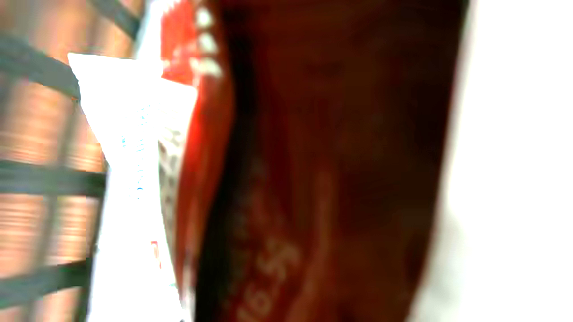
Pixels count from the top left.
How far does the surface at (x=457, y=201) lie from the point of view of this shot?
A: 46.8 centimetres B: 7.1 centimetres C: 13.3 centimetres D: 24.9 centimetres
C: 13.3 centimetres
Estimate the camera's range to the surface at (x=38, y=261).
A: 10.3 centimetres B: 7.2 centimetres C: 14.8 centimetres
A: 10.3 centimetres
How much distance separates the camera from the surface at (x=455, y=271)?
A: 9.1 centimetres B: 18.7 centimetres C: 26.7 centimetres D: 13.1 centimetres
D: 13.1 centimetres
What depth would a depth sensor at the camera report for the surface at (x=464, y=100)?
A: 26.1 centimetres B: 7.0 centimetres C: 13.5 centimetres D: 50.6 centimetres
C: 13.5 centimetres
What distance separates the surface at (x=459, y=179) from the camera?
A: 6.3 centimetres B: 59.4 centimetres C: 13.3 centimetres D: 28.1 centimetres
C: 13.3 centimetres
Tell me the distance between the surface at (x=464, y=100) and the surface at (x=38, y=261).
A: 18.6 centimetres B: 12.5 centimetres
A: 18.6 centimetres
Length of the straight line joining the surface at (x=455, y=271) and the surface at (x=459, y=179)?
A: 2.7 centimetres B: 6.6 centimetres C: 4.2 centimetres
C: 4.2 centimetres
